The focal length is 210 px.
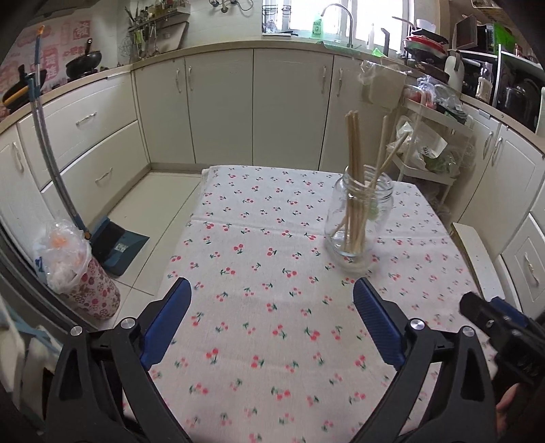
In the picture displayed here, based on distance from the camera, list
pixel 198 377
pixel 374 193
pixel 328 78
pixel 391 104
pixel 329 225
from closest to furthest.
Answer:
pixel 198 377 → pixel 374 193 → pixel 329 225 → pixel 391 104 → pixel 328 78

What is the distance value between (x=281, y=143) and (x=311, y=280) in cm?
93.2

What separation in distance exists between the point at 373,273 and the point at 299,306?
0.120m

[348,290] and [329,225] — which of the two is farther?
[329,225]

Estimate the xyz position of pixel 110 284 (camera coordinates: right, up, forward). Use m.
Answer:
(-0.584, -0.227, 0.576)

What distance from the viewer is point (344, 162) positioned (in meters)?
1.053

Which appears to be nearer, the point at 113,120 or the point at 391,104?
the point at 391,104

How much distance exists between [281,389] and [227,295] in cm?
12.6

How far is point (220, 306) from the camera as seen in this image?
0.225m

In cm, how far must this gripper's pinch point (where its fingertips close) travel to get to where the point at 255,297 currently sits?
12.3

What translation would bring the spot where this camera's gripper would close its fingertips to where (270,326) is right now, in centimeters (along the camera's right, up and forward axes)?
(-0.1, -8.0, 8.1)

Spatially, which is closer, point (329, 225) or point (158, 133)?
point (329, 225)

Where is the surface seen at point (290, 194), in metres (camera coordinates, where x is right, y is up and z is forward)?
(0.037, 0.051, 0.397)

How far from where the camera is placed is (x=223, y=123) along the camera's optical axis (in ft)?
3.332

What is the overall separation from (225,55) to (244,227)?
0.928m

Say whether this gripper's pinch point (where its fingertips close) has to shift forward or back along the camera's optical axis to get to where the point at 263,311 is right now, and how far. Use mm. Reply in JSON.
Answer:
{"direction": "forward", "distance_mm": 95}

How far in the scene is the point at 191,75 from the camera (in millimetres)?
835

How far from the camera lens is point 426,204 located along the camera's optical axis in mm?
392

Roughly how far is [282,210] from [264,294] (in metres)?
0.165

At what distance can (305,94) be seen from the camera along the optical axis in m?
0.851

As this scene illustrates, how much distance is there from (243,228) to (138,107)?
4.047ft

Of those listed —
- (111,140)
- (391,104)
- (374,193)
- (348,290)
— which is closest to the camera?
(374,193)

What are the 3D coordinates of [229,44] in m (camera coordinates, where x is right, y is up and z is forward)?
(-0.196, 0.834, 0.712)

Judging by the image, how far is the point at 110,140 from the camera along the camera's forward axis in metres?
0.834

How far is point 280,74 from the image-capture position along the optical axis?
0.801m

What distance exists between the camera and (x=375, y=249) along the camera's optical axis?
301 mm

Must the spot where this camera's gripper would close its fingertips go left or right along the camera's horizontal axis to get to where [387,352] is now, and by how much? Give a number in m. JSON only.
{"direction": "right", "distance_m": 0.050}
